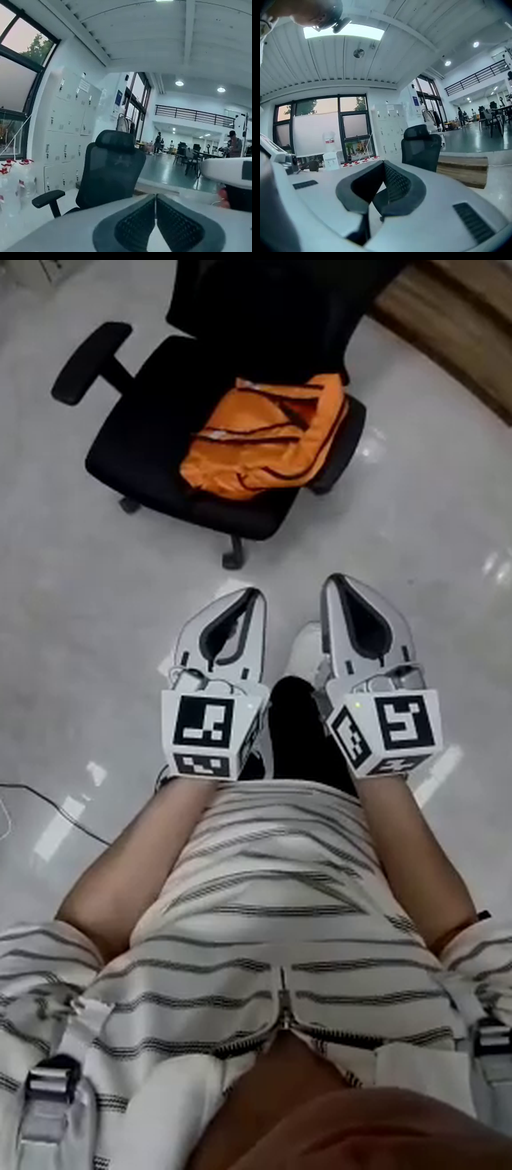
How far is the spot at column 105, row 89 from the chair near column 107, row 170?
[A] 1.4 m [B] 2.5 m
[B] 2.5 m
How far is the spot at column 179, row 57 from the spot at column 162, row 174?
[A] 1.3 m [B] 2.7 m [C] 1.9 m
[B] 2.7 m
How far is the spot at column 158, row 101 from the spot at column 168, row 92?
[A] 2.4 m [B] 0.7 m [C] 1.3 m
[B] 0.7 m
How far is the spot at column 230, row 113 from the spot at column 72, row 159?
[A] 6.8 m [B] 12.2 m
[A] 6.8 m
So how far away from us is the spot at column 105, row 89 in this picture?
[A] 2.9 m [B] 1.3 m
[A] 2.9 m
